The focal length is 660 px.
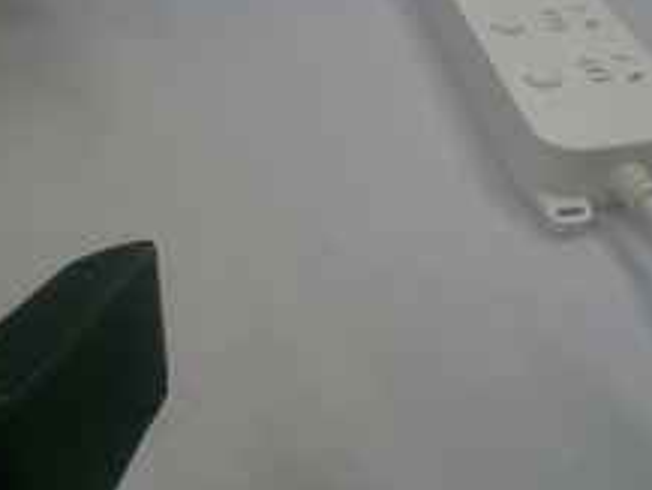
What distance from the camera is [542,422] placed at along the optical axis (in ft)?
0.616

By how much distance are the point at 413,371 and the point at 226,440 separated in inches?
2.31

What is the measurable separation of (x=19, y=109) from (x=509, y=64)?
0.217 m

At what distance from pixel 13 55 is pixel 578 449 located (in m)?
0.314

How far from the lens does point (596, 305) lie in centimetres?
21.5

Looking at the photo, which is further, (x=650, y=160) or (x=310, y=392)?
(x=650, y=160)

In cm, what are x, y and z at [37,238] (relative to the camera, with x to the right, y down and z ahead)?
(-10.5, -0.2, 24.4)

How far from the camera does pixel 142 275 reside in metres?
0.087

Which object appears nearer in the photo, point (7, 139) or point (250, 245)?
point (250, 245)

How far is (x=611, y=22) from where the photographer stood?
0.277 meters

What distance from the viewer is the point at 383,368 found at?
202 millimetres

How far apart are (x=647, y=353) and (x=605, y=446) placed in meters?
0.038

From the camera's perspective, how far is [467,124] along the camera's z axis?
11.18 inches

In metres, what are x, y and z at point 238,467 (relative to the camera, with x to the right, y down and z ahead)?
(-0.024, 0.061, 0.182)

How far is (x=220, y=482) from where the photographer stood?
18.0 cm

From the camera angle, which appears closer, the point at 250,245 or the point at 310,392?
the point at 310,392

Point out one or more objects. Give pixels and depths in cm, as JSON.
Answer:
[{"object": "strip", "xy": [551, 46], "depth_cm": 26.5}]

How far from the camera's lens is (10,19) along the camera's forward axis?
359 mm
